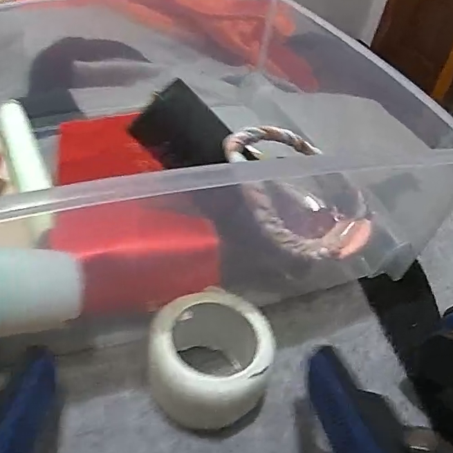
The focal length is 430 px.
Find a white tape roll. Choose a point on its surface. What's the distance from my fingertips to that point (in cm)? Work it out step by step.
Where the fingertips would meet: at (181, 353), depth ~ 13.1 cm
White tape roll: at (221, 321), depth ~ 13.3 cm
Forward = object depth - fingertip depth = 13.3 - 13.1 = 0.2 cm
Right of the fingertips ~ 1.3 cm
Down from the fingertips ~ -1.0 cm
Total distance = sqrt(forward**2 + right**2 + down**2) = sqrt(0.2**2 + 1.3**2 + (-1.0)**2) = 1.7 cm
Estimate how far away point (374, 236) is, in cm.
14.8
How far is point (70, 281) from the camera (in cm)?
10.8
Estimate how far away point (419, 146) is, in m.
0.155
